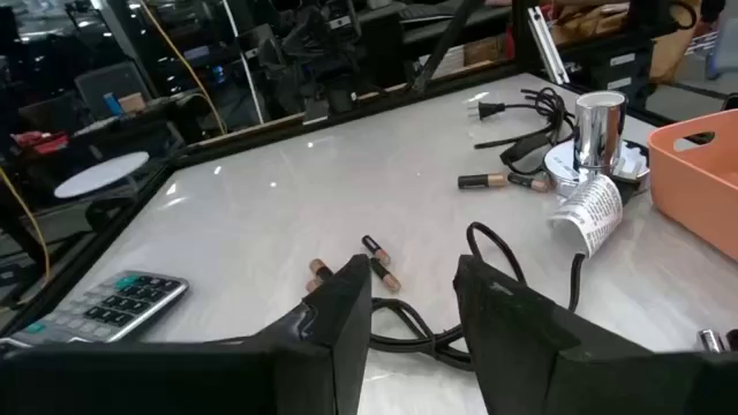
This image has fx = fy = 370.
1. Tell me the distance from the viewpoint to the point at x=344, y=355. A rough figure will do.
It's 7 cm away.
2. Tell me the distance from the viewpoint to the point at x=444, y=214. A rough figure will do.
It's 38 cm away.
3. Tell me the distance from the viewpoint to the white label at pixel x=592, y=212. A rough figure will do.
It's 27 cm away.
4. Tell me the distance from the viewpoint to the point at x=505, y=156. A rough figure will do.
It's 41 cm away.
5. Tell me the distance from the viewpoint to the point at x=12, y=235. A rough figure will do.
It's 183 cm away.
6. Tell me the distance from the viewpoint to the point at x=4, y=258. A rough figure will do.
It's 179 cm away.
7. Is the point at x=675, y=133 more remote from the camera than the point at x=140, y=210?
no
